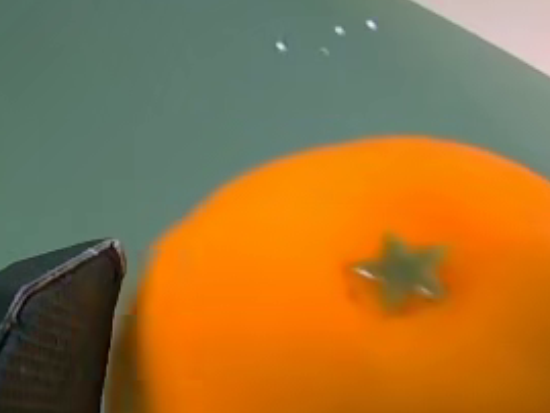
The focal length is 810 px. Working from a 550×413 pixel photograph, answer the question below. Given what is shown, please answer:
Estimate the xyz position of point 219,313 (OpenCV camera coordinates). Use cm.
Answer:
(-0.6, 1.2, 9.1)

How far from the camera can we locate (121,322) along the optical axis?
100 mm

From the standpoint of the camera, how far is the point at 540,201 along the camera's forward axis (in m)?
0.101

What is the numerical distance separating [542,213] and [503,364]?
24 millimetres

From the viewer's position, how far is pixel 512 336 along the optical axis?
0.085 m

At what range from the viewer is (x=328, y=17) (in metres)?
0.224

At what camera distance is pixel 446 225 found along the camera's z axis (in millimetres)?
96

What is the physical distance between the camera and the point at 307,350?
8.6 cm

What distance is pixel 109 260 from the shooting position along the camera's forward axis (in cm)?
10.0

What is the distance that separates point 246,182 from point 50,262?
30 mm

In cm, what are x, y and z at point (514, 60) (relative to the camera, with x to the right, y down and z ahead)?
(6.3, -3.9, 21.1)

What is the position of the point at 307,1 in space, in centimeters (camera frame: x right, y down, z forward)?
(1.0, -5.8, 23.0)

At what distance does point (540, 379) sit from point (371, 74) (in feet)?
0.439

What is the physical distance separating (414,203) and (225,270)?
0.024 meters

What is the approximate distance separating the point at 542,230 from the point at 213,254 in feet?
0.130

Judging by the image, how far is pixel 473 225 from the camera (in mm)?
95

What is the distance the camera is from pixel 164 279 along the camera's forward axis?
9.8 centimetres
